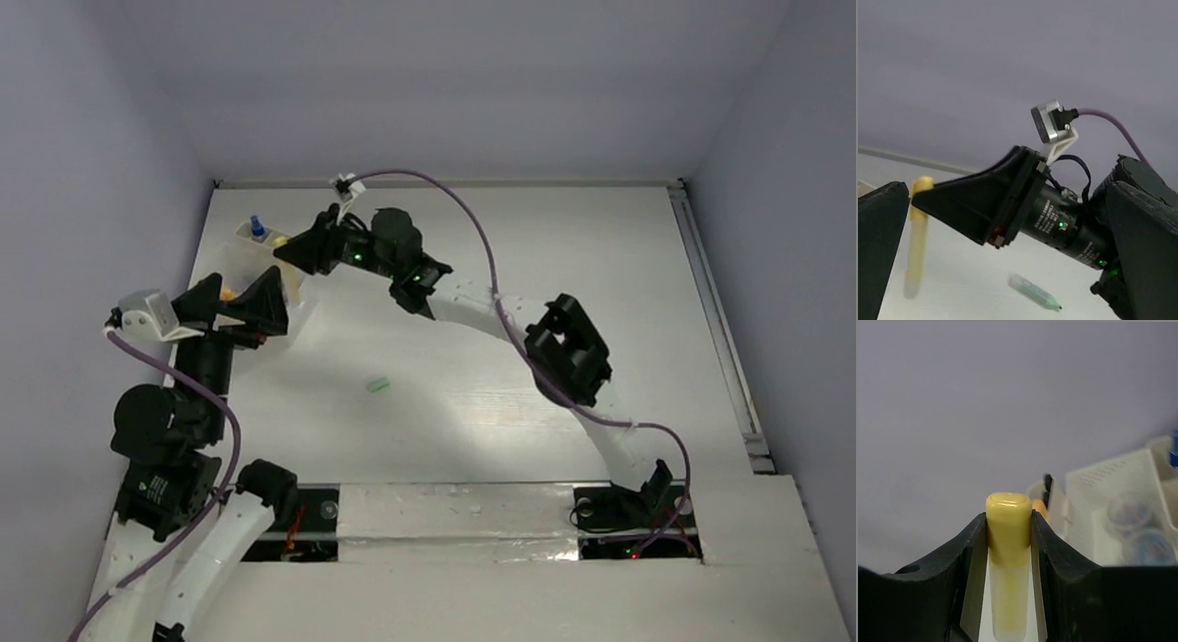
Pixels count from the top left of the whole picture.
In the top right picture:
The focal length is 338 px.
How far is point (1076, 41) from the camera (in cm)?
71.5
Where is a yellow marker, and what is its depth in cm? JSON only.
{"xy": [915, 241], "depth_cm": 32.6}
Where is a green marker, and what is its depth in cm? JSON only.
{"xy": [1034, 291], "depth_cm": 60.6}
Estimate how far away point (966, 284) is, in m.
0.575
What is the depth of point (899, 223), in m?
0.142
